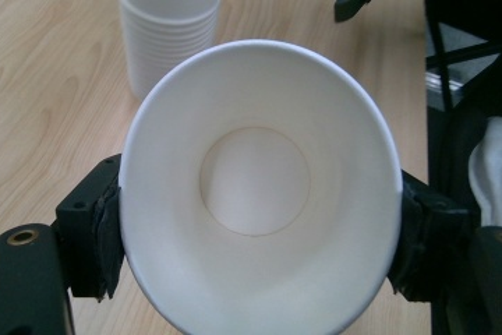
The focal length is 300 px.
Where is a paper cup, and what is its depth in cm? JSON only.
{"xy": [260, 186], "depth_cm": 12.3}
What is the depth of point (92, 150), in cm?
25.4
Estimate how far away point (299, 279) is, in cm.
8.9
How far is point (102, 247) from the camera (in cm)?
7.1
